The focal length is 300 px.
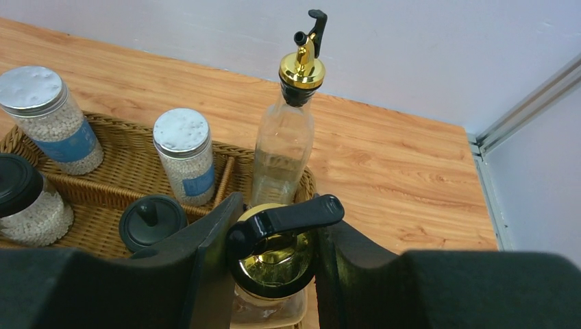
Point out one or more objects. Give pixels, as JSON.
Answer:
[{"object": "tall clear gold-topped bottle", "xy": [282, 144]}]

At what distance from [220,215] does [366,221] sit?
1.308ft

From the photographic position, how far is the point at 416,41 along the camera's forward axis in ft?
1.62

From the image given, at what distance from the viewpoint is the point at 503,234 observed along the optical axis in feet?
1.87

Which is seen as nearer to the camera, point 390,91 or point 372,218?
point 372,218

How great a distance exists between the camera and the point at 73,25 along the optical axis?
53.7cm

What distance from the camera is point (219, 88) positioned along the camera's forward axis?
558mm

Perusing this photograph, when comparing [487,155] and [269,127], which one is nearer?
[269,127]

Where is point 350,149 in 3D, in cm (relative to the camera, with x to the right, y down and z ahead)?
(11.5, -2.4, 54.3)

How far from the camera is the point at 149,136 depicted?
0.41m

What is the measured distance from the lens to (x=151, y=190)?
419 mm

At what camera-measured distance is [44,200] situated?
0.31 metres

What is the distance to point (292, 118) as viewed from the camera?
0.25 meters

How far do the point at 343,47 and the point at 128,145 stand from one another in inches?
15.30

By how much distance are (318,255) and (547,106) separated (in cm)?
64.8

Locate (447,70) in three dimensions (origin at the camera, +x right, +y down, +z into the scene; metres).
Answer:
(0.292, -0.167, 0.534)

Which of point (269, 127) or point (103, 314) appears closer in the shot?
point (103, 314)

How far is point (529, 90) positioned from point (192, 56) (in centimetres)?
64.1
